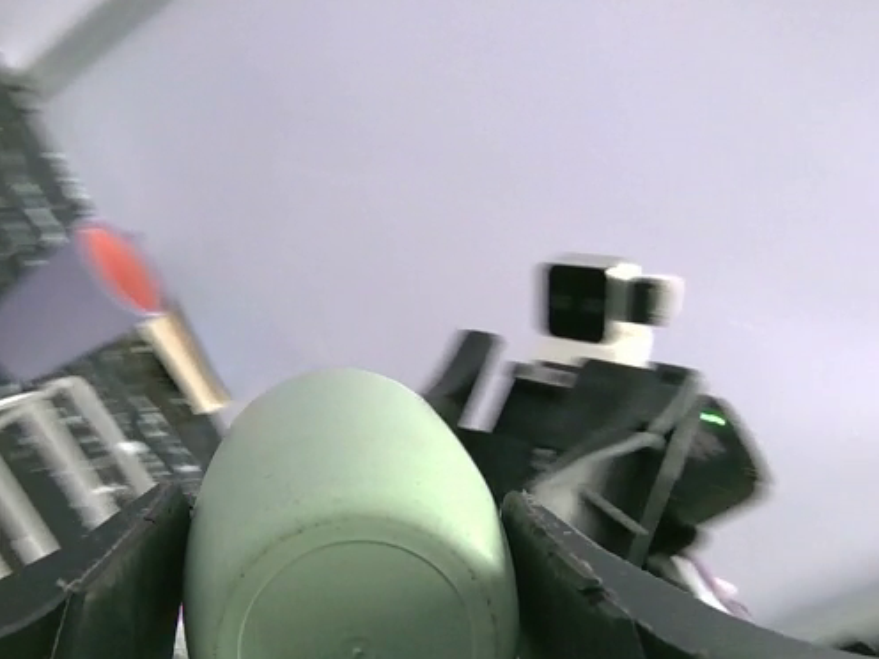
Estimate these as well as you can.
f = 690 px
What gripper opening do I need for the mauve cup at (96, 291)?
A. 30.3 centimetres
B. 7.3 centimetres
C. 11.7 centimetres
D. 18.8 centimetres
B.
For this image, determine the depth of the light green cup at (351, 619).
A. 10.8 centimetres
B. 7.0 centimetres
A.
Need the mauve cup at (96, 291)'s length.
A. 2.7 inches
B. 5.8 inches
B.
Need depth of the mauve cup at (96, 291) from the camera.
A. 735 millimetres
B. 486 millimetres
B.
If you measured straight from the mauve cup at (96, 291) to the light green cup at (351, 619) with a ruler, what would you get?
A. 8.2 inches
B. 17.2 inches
B.
